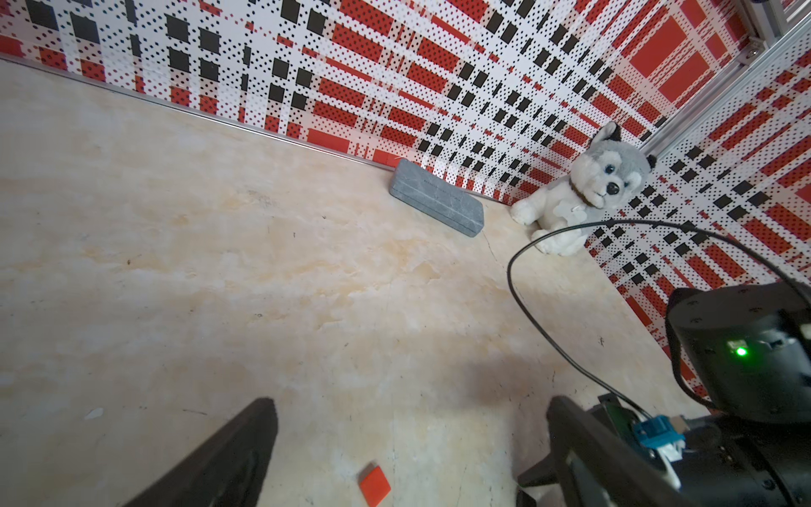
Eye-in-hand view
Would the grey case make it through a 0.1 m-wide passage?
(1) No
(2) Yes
2

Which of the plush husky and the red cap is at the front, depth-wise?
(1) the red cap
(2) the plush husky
1

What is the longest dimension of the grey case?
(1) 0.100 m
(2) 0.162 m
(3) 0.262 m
2

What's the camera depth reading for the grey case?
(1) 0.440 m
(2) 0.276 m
1

